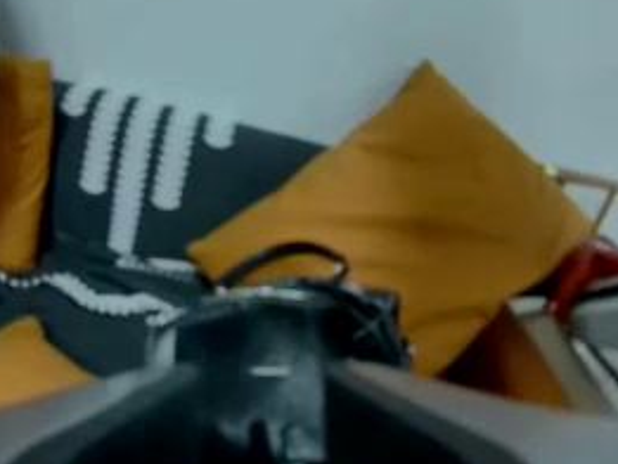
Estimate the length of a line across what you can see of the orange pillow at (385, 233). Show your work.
True span ≈ 33.0 cm
Edges: (318, 159), (476, 333)
Apparent span = √((476 − 318)² + (333 − 159)²) = 235 px
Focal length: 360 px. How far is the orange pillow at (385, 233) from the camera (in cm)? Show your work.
Depth = focal length × true span ÷ apparent span = 360 × 33.0 ÷ 235 = 50.6 cm
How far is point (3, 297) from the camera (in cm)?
47.3
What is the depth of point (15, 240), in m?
0.512
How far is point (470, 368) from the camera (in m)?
0.494
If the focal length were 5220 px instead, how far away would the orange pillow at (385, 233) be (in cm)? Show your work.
Depth = focal length × true span ÷ apparent span = 5220 × 33.0 ÷ 235 = 733.0 cm
